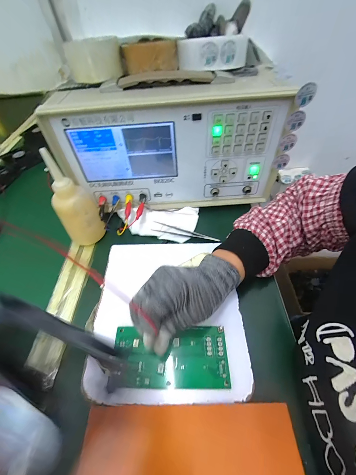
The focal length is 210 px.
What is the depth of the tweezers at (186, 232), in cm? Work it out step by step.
Edge pixels: (153, 221), (219, 240)
Real size across the line of sight ≈ 12.2 cm
Size in the image = √((219 - 153)² + (240 - 221)²) = 69 px
Depth = focal length × real size / size in the image = 210 × 12.2 / 69 = 37.1 cm
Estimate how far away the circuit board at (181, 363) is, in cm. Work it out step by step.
Edge pixels: (113, 376), (230, 376)
Real size across the line of sight ≈ 13.8 cm
Size in the image = 230 - 113 = 117 px
Depth = focal length × real size / size in the image = 210 × 13.8 / 117 = 24.8 cm
